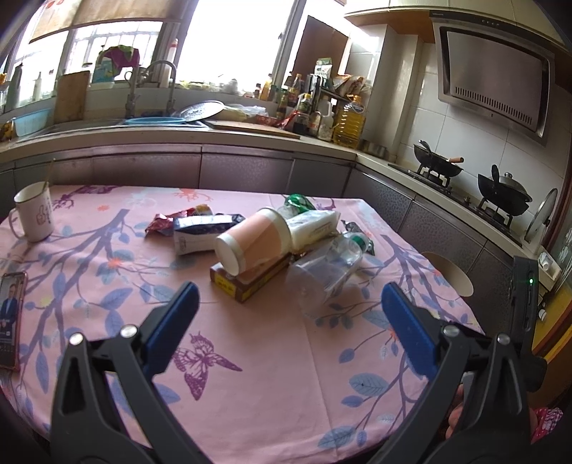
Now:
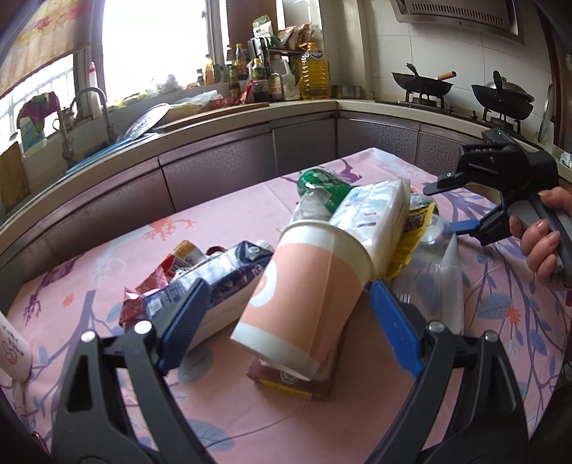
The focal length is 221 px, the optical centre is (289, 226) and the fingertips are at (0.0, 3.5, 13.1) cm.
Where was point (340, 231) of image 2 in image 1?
[280, 216]
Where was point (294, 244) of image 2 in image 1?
[258, 213]
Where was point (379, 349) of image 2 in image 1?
[283, 295]
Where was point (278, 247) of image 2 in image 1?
[251, 214]
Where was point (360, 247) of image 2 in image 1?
[287, 228]
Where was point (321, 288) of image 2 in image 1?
[259, 232]
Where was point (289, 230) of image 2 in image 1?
[260, 210]
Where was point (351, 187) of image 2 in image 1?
[310, 210]
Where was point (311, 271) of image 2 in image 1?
[259, 224]
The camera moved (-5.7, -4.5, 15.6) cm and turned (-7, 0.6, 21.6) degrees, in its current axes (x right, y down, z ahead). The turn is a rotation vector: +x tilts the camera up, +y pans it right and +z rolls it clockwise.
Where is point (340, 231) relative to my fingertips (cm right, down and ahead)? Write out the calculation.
Same point in image 1: (280, 216)
Lens distortion: small
Without the rotation = (280, 216) rotated by (7, -0.6, -21.6) degrees = (269, 194)
Shift in x = 269 − 340 = -71 px
Pixels from centre = 269 − 289 = -20 px
Depth = (focal length × move right − pixels from centre × move ahead) ÷ shift = (221 × (-5.7) − (-20) × 15.6) ÷ (-71) = (-1259.7 − (-312)) ÷ (-71) = -947.7 ÷ (-71) = 13.3 cm
Right of the camera = (x − centre x) × depth ÷ focal length = (340 − 289) × 13.3 ÷ 221 = 3.1 cm
Down from the camera = (y − centre y) × depth ÷ focal length = (231 − 226) × 13.3 ÷ 221 = 0.3 cm
From the fingertips = (right, down, depth) − fingertips = (3.1, 0.3, 13.3) − (0.0, 3.5, 13.1) = (3.1, -3.2, 0.2) cm
Would the fingertips close on that exact spot? no
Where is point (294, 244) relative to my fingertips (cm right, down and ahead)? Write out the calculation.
Same point in image 1: (258, 213)
Lens distortion: small
Without the rotation = (258, 213) rotated by (7, -0.6, -21.6) degrees = (248, 199)
Shift in x = 248 − 294 = -46 px
Pixels from centre = 248 − 289 = -41 px
Depth = (focal length × move right − pixels from centre × move ahead) ÷ shift = (221 × (-5.7) − (-41) × 15.6) ÷ (-46) = (-1259.7 − (-639.6)) ÷ (-46) = -620.1 ÷ (-46) = 13.5 cm
Right of the camera = (x − centre x) × depth ÷ focal length = (294 − 289) × 13.5 ÷ 221 = 0.3 cm
Down from the camera = (y − centre y) × depth ÷ focal length = (244 − 226) × 13.5 ÷ 221 = 1.1 cm
From the fingertips = (right, down, depth) − fingertips = (0.3, 1.1, 13.5) − (0.0, 3.5, 13.1) = (0.3, -2.4, 0.4) cm
Would the fingertips close on that exact spot? no
